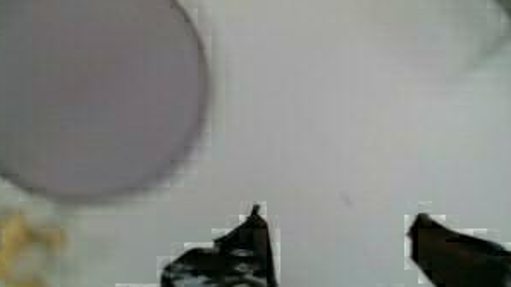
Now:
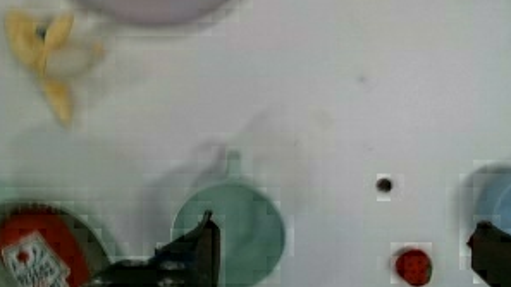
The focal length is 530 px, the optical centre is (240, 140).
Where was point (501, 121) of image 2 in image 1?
out of view
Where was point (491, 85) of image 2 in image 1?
out of view
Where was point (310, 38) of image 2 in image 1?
out of view
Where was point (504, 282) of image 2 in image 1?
on the gripper
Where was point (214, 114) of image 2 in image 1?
out of view
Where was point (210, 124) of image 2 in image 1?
out of view
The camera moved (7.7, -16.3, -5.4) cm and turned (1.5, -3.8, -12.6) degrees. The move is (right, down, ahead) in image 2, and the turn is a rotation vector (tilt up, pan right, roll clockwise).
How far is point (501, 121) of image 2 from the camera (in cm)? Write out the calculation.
Same point in image 1: out of view, so can't triangulate
Depth ≈ 54.2 cm
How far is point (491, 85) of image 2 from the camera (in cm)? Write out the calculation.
Same point in image 1: out of view, so can't triangulate
Depth ≈ 54.3 cm
